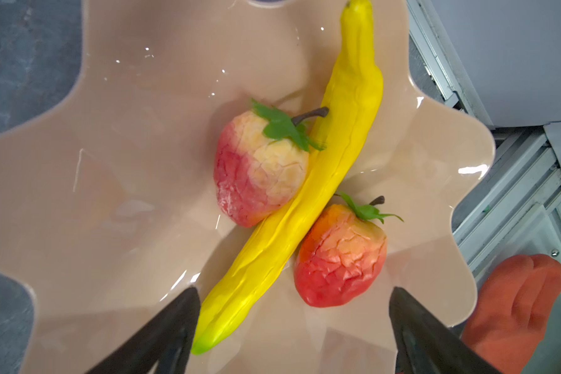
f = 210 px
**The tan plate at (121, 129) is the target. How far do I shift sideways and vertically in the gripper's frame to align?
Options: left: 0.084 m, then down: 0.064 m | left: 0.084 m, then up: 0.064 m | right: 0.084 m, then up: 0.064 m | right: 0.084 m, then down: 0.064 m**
left: 0.084 m, then up: 0.064 m

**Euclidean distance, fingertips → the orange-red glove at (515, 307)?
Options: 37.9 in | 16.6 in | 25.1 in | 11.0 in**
11.0 in

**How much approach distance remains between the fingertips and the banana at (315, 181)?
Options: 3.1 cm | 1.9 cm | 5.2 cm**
5.2 cm

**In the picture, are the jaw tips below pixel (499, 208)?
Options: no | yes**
yes

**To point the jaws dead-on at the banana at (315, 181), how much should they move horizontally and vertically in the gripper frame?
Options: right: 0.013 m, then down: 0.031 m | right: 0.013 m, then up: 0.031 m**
right: 0.013 m, then up: 0.031 m

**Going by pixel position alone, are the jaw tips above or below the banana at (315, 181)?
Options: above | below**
below

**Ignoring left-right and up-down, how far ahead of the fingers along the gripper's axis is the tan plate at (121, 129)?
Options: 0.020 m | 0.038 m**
0.038 m

